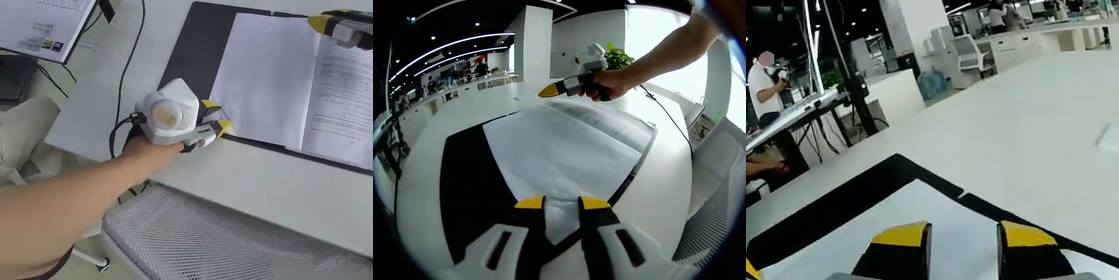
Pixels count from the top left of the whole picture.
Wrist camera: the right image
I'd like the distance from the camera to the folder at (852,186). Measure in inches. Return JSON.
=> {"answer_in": 13.0}
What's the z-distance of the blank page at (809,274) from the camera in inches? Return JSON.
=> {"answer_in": 6.9}
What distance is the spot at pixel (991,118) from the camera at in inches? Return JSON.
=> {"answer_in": 14.9}
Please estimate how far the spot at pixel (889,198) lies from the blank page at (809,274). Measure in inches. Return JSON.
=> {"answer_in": 5.3}
